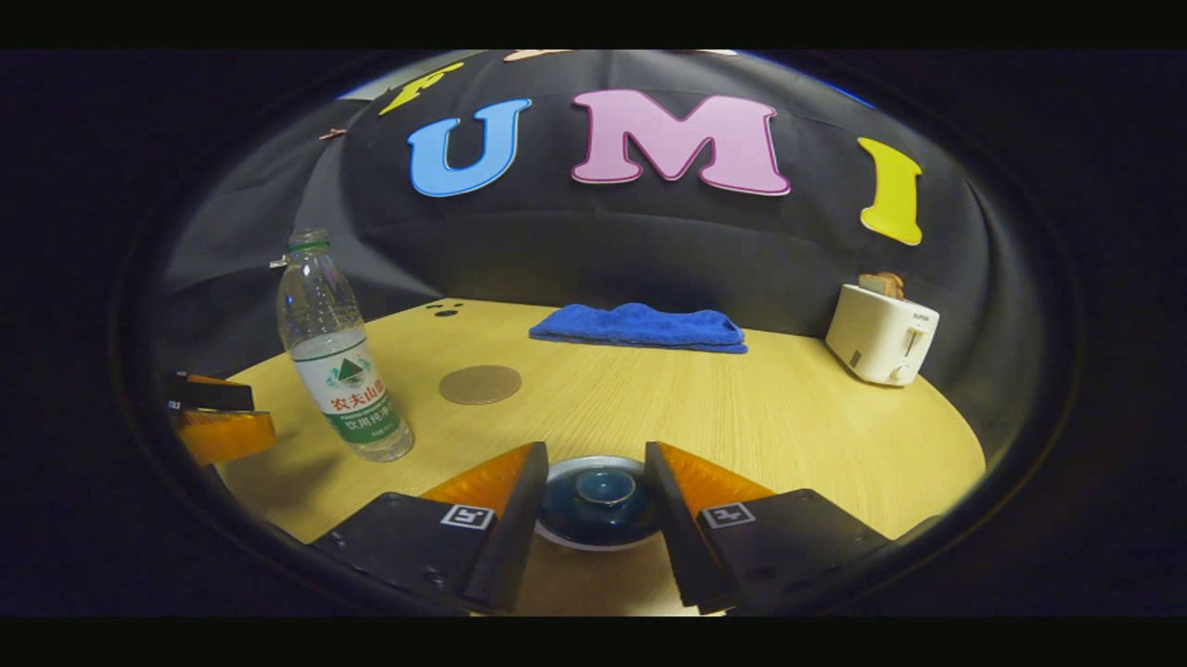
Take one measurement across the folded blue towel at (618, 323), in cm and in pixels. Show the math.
Physical span ≈ 34.4 cm
Edge pixels: (544, 319), (742, 332)
Apparent span = √((742 - 544)² + (332 - 319)²) = 198 px
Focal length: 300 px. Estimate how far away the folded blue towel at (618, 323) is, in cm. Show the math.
Distance from the camera = focal length × physical span / apparent span = 300 × 34.4 / 198 = 52.1 cm
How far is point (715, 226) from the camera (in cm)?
45.4
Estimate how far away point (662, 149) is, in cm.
40.1
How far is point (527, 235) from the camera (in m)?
0.554
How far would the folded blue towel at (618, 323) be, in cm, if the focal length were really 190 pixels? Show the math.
Distance from the camera = focal length × physical span / apparent span = 190 × 34.4 / 198 = 33.0 cm
